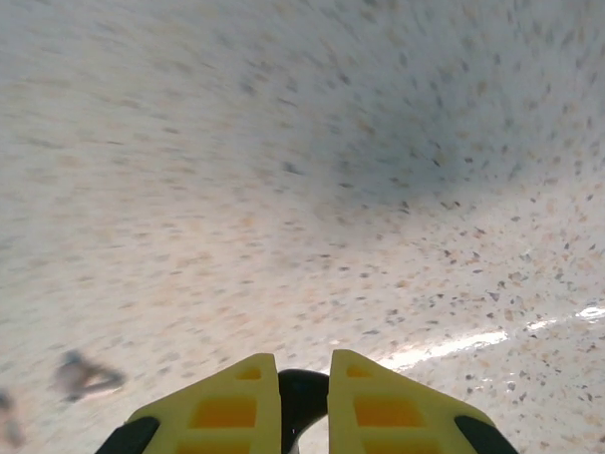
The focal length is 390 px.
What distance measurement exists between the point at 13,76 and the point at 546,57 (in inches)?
7.85

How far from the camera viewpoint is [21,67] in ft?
0.52

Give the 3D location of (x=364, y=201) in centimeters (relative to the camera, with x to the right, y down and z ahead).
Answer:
(2.2, -0.9, 13.7)

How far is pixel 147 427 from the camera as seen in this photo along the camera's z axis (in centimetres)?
6.0

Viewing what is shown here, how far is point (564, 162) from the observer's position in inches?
4.69

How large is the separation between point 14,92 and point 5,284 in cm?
9.3

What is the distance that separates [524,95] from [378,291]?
79 mm

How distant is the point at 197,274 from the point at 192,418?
0.10 meters

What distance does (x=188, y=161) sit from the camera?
150mm

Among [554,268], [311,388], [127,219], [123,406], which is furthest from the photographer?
[123,406]

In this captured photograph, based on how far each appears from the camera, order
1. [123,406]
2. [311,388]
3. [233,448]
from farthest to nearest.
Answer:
[123,406], [311,388], [233,448]

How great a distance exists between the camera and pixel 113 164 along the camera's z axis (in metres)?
0.16

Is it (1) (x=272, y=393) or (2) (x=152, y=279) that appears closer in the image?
(1) (x=272, y=393)

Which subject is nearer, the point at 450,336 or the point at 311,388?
the point at 311,388

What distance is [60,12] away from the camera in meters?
0.15

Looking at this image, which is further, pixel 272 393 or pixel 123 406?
pixel 123 406

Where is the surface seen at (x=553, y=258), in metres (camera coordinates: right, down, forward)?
(0.081, 0.010, 0.126)

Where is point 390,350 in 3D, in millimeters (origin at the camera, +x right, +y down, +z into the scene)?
(33, 47, 147)

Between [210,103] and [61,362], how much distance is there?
15.2 centimetres

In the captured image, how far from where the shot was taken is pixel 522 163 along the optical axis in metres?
0.12

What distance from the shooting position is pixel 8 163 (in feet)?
0.56

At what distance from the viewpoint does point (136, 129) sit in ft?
0.50

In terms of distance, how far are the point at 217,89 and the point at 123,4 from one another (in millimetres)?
48
